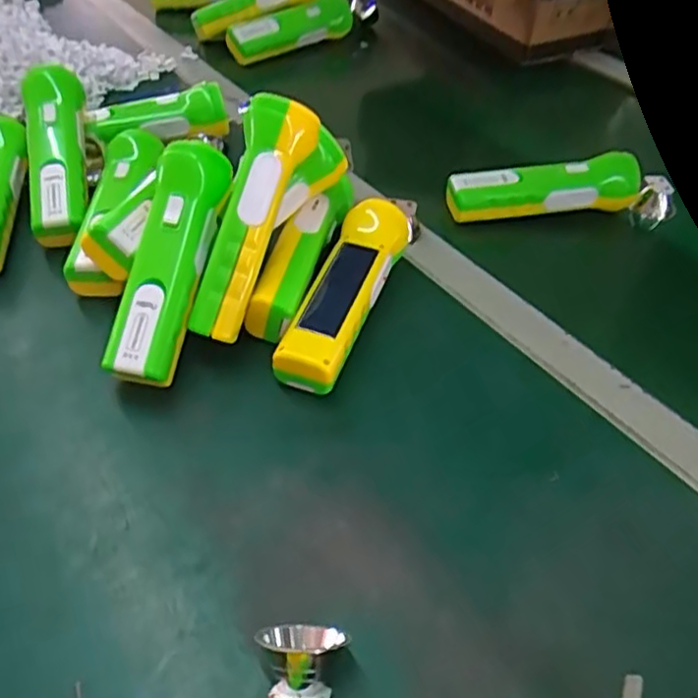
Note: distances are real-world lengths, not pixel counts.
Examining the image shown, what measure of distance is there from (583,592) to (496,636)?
0.054 meters

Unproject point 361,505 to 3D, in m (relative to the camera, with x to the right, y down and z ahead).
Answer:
(0.007, 0.091, 0.386)

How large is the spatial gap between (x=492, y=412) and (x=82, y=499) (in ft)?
0.840

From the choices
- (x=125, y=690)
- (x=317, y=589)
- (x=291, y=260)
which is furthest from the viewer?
(x=291, y=260)

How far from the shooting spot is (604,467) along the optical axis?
1.339 ft

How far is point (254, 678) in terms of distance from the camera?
0.317 m

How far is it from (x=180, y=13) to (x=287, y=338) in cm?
71.5

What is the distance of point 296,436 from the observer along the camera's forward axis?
41.8 cm

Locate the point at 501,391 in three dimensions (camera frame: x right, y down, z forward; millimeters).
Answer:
(103, 29, 450)

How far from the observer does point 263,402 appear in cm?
43.4

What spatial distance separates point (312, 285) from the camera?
467mm

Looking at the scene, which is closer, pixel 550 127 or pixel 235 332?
pixel 235 332

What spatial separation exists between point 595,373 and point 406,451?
0.499ft

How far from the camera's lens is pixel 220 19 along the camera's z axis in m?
0.815

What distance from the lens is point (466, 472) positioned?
400 millimetres

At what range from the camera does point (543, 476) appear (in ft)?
1.318

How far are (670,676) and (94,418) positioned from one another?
1.164 ft

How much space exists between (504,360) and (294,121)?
0.713ft

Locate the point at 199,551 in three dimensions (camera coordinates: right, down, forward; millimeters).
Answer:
(-82, 111, 365)

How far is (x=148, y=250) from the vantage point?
1.428 ft

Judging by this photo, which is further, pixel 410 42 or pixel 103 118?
pixel 410 42

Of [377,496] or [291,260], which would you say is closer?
[377,496]

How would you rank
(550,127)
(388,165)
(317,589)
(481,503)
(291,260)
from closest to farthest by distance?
1. (317,589)
2. (481,503)
3. (291,260)
4. (550,127)
5. (388,165)
